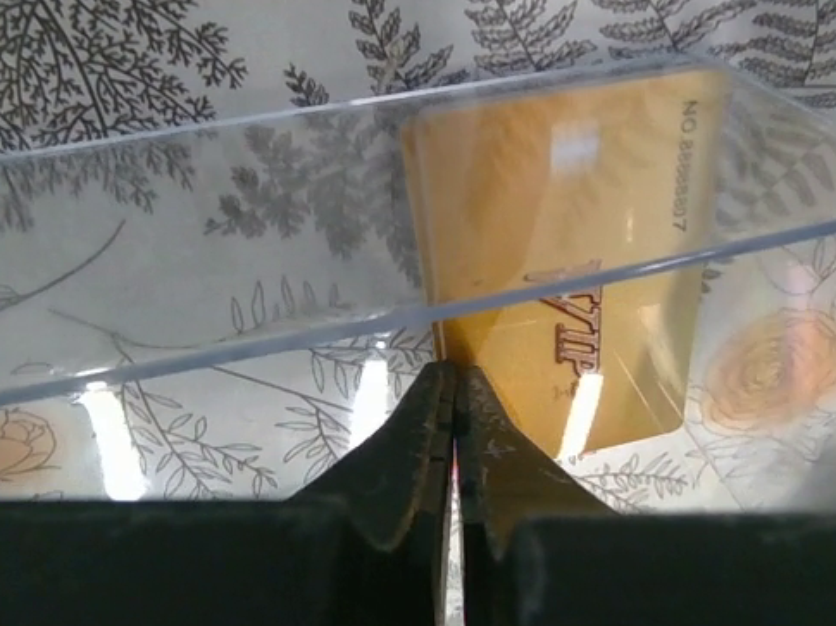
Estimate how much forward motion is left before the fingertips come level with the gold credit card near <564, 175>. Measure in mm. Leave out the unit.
21
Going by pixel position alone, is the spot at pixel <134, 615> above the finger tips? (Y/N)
N
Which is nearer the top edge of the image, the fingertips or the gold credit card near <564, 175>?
the gold credit card near <564, 175>
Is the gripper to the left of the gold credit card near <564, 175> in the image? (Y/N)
Y
